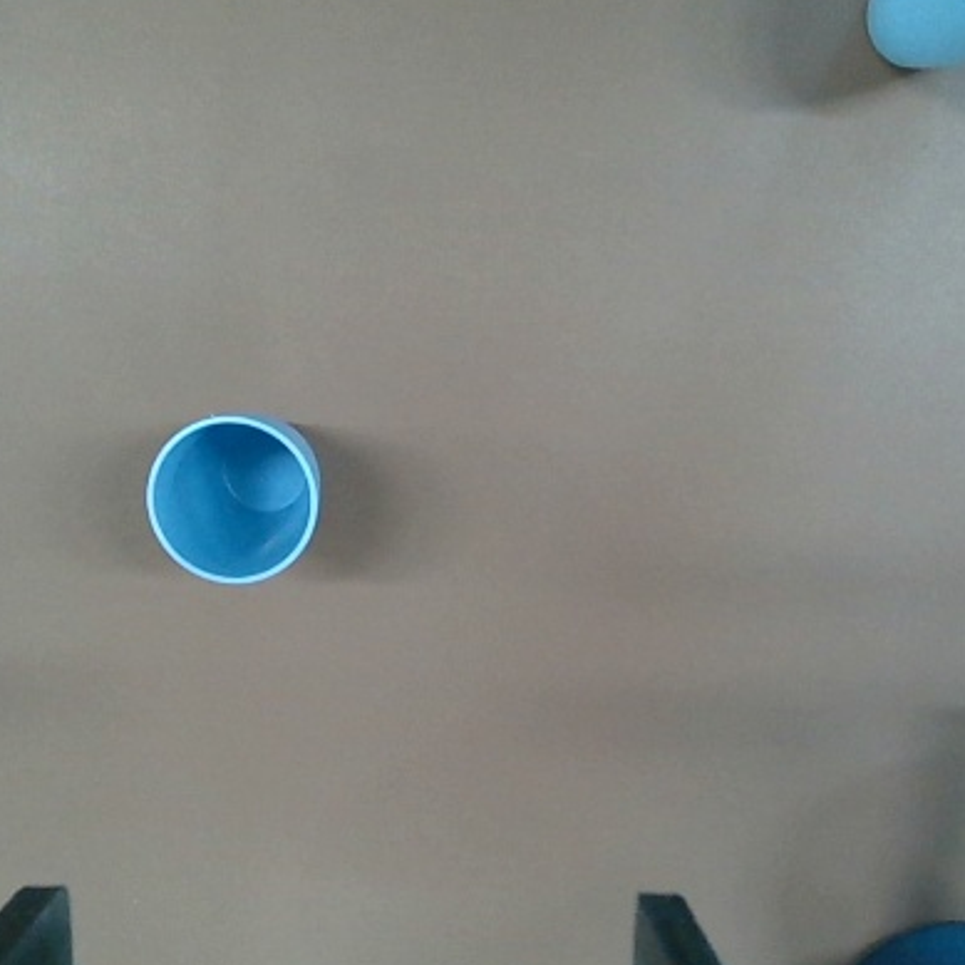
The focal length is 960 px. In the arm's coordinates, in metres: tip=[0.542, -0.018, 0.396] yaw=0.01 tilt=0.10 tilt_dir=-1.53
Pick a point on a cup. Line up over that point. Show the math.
Cup: at (234, 482)
Where the gripper would land: (397, 524)
Error right in the picture ≈ -0.092 m
Error up in the picture ≈ 0.027 m
Picture right, in the arm's axes = (cos(yaw), sin(yaw)) = (cos(0.01), sin(0.01)) = (1.000, 0.010)
Picture up, in the arm's axes = (-sin(yaw), cos(yaw)) = (-0.010, 1.000)
Move = error right · picture right + error up · picture up = -0.092 · (1.000, 0.010) + 0.027 · (-0.010, 1.000) = (-0.092, 0.026) m
Target = tip + move = (0.542, -0.018) + (-0.092, 0.026) = (0.450, 0.008) m
Length of the move = √((-0.092)² + 0.026²) = 0.096 m
Already lined up (within 0.02 m)? 0.096 ≥ 0.02, so no
